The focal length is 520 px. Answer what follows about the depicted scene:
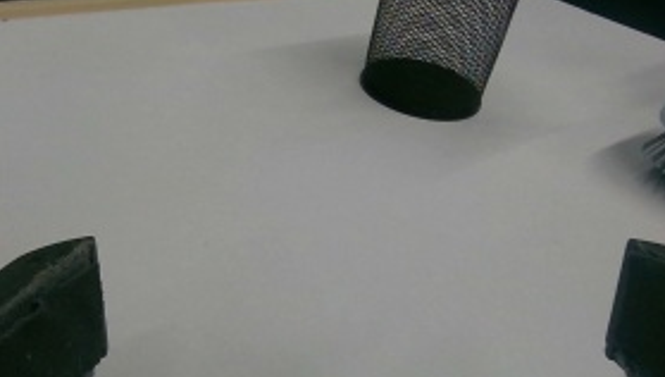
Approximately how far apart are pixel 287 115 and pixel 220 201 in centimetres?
9.1

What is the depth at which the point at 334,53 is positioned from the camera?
39.1 cm

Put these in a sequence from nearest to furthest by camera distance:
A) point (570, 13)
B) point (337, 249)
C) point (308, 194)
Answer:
point (337, 249) → point (308, 194) → point (570, 13)

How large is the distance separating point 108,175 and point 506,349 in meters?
0.183

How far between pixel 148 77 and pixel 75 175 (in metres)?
0.104

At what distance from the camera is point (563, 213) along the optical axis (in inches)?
10.80

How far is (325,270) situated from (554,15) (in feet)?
1.643

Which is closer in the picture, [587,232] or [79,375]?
[79,375]

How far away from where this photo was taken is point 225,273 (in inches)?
7.73

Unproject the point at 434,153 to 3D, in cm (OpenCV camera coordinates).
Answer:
(5.8, -1.9, 29.9)

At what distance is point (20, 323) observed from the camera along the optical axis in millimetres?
61

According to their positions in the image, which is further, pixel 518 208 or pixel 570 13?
pixel 570 13

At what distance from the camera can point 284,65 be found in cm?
36.0

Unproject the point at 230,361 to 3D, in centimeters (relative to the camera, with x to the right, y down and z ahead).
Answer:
(-3.4, 5.7, 16.6)

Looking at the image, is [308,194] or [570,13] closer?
[308,194]

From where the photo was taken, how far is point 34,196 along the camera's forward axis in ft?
0.694

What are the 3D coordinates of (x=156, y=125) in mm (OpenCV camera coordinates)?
(-93, -33, 271)

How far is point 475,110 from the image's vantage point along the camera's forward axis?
0.349 meters

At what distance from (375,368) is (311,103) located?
18.8cm

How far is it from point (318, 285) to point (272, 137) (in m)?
0.108

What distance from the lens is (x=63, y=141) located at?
24.5cm

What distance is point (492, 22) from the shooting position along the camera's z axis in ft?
0.998

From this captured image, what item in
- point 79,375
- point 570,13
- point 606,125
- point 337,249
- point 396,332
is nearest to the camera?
point 79,375
